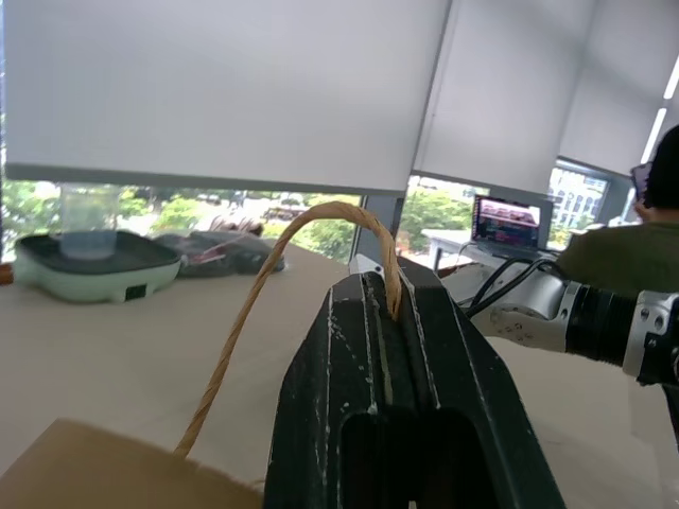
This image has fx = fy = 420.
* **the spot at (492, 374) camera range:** 62 mm
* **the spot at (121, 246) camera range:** 622 mm
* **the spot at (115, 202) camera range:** 592 mm
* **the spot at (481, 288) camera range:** 352 mm
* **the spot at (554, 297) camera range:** 324 mm
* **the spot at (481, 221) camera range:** 1673 mm
